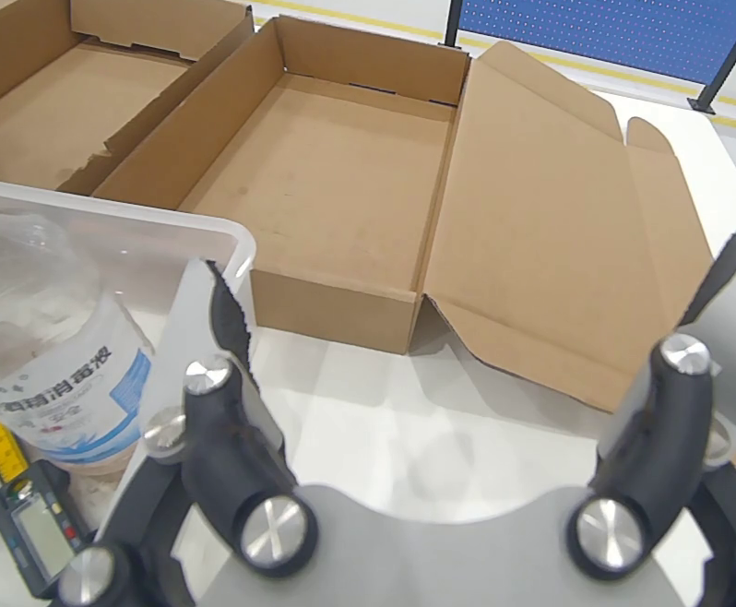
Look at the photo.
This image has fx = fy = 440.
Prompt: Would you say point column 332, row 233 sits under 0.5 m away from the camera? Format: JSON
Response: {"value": true}

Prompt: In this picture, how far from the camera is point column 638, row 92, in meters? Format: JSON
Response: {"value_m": 1.974}

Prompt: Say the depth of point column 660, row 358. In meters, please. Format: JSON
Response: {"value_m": 0.074}

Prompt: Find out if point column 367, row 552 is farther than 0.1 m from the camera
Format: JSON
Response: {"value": false}

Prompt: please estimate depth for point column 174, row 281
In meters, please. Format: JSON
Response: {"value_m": 0.279}

